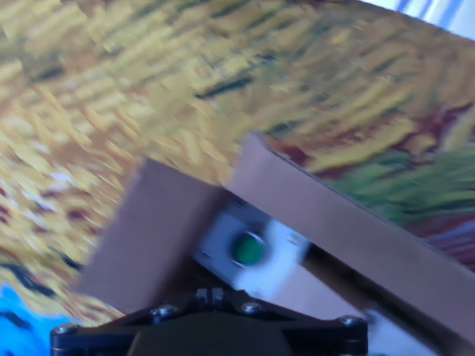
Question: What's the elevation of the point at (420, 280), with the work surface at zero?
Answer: 15.8 cm.

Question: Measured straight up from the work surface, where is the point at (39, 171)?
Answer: 0.0 cm.

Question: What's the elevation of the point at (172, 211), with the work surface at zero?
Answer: 14.7 cm.

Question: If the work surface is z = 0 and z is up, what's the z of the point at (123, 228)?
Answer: 15.9 cm.

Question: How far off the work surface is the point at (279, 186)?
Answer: 16.2 cm.

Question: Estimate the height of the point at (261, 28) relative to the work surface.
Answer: 0.0 cm.

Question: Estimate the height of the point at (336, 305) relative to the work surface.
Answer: 9.8 cm.

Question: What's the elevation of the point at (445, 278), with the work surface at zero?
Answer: 16.6 cm.

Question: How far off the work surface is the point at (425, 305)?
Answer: 14.7 cm.

